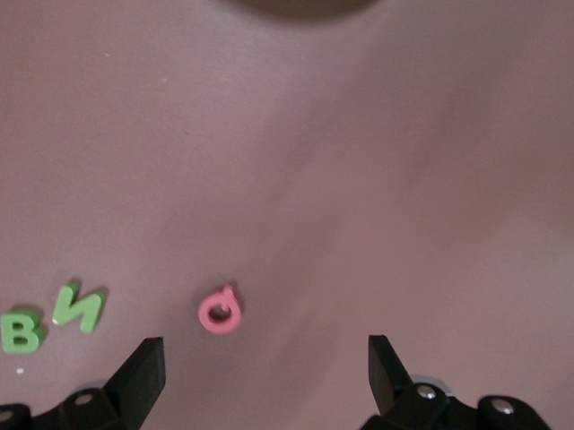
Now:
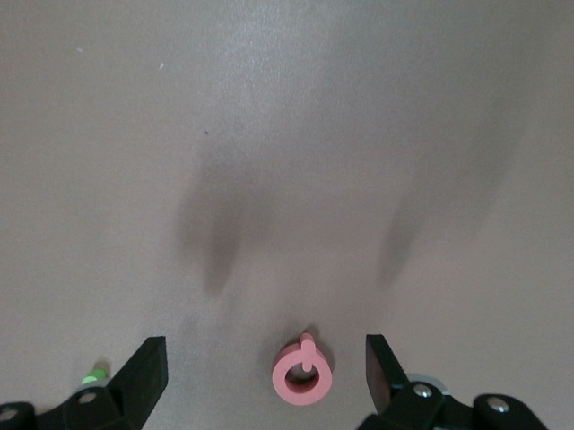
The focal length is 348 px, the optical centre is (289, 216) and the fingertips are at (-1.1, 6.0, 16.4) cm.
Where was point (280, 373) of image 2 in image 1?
[205, 309]
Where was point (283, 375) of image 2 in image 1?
[207, 311]
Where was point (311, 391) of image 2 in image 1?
[225, 325]
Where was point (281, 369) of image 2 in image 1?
[205, 306]
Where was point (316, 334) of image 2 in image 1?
[235, 286]
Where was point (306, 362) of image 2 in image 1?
[224, 303]
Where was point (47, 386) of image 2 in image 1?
[31, 288]
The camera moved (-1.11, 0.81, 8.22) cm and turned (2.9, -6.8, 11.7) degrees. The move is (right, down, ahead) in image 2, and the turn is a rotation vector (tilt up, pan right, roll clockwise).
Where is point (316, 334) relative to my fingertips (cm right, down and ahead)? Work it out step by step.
Same point in image 1: (235, 286)
Lens distortion: small
With the camera's turn undone = (235, 286) rotated by (-2.9, 6.8, -11.7) degrees = (293, 309)
Disparity in y = 309 - 334 = -25 px
Pixels from centre = 309 - 216 = 93 px
Depth = (focal length × move down - pixels from centre × move ahead) / disparity = (348 × 0.81 - 93 × 8.22) / (-25) = (281.88 - 764.46) / (-25) = -482.58 / (-25) = 19.3 cm
Right of the camera = (x - centre x) × depth / focal length = (316 - 289) × 19.3 / 348 = 1.5 cm
Down from the camera = (y - centre y) × depth / focal length = (334 - 216) × 19.3 / 348 = 6.5 cm
Offset = (right, down, depth) - fingertips = (1.5, 6.5, 19.3) - (-1.1, 6.0, 16.4) = (2.6, 0.5, 2.9) cm
Between the fingers? no
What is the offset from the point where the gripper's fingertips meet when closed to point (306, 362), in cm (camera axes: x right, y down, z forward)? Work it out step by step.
Same point in image 1: (224, 303)
Lens distortion: small
With the camera's turn undone = (224, 303) rotated by (-2.9, 6.8, -11.7) degrees = (286, 328)
Disparity in y = 328 - 362 = -34 px
Pixels from centre = 328 - 216 = 112 px
Depth = (focal length × move down - pixels from centre × move ahead) / disparity = (348 × 0.81 - 112 × 8.22) / (-34) = (281.88 - 920.64) / (-34) = -638.76 / (-34) = 18.8 cm
Right of the camera = (x - centre x) × depth / focal length = (306 - 289) × 18.8 / 348 = 0.9 cm
Down from the camera = (y - centre y) × depth / focal length = (362 - 216) × 18.8 / 348 = 7.9 cm
Offset = (right, down, depth) - fingertips = (0.9, 7.9, 18.8) - (-1.1, 6.0, 16.4) = (2.0, 1.9, 2.4) cm
Between the fingers? no
